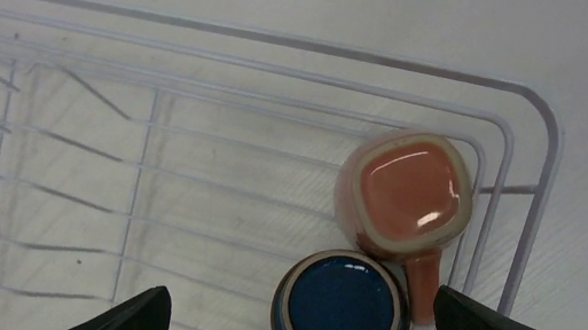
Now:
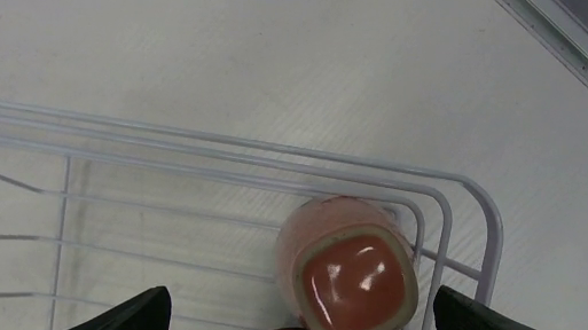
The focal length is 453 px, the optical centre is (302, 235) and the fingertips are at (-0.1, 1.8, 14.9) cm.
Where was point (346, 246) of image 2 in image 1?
[405, 151]
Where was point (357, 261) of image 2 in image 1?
[414, 165]
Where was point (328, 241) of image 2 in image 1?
[388, 146]
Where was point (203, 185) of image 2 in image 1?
[275, 125]
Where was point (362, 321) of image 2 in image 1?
[413, 227]
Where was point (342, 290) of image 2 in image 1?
[396, 193]
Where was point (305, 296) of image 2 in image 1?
[359, 198]
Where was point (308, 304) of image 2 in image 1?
[362, 206]
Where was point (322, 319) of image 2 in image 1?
[374, 220]
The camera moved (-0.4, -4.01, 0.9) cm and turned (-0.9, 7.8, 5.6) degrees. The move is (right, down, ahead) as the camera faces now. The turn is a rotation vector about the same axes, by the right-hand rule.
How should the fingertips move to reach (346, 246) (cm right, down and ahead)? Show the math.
Match in image 1: (405, 151)
Lens distortion: small
Without the rotation = (405, 151) rotated by (0.9, -7.8, -5.6) degrees = (333, 139)
Parallax in y = 139 − 246 = -107 px
Pixels from centre = 139 − 235 = -96 px
Depth = (focal length × move down − pixels from centre × move ahead) / parallax = (453 × (-4.01) − (-96) × 0.9) / (-107) = (-1816.53 − (-86.4)) / (-107) = -1730.13 / (-107) = 16.2 cm
Right of the camera = (x − centre x) × depth / focal length = (346 − 302) × 16.2 / 453 = 1.6 cm
Down from the camera = (y − centre y) × depth / focal length = (246 − 235) × 16.2 / 453 = 0.4 cm
From the fingertips = (right, down, depth) − fingertips = (1.6, 0.4, 16.2) − (-0.1, 1.8, 14.9) = (1.7, -1.4, 1.3) cm
If I closed now, would that point be between the fingertips? no
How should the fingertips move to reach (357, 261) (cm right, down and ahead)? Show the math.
Match in image 1: (414, 165)
Lens distortion: small
Without the rotation = (414, 165) rotated by (0.9, -7.8, -5.6) degrees = (343, 152)
Parallax in y = 152 − 261 = -109 px
Pixels from centre = 152 − 235 = -83 px
Depth = (focal length × move down − pixels from centre × move ahead) / parallax = (453 × (-4.01) − (-83) × 0.9) / (-109) = (-1816.53 − (-74.7)) / (-109) = -1741.83 / (-109) = 16.0 cm
Right of the camera = (x − centre x) × depth / focal length = (357 − 302) × 16.0 / 453 = 1.9 cm
Down from the camera = (y − centre y) × depth / focal length = (261 − 235) × 16.0 / 453 = 0.9 cm
From the fingertips = (right, down, depth) − fingertips = (1.9, 0.9, 16.0) − (-0.1, 1.8, 14.9) = (2.0, -0.9, 1.1) cm
If I closed now, would that point be between the fingertips? maybe
